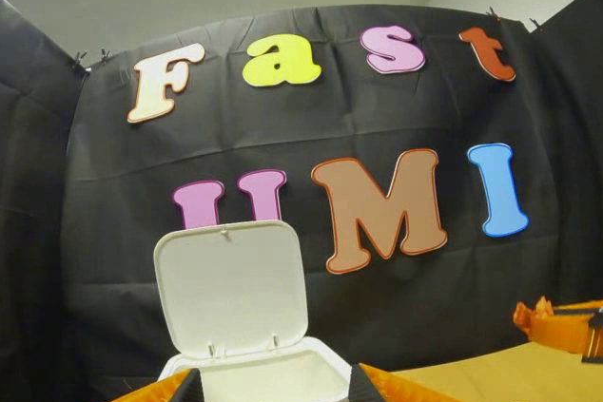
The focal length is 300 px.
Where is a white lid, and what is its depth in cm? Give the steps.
Position in the image: (228, 265)
Opposite edges: (159, 298), (303, 280)
Size in the image = √((303 − 159)² + (298 − 280)²) = 145 px
Physical size ≈ 18.7 cm
Depth = focal length × physical size ÷ size in the image = 300 × 18.7 ÷ 145 = 38.7 cm
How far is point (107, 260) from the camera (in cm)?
78.9
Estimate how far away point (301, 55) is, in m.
0.755
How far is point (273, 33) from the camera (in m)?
0.780
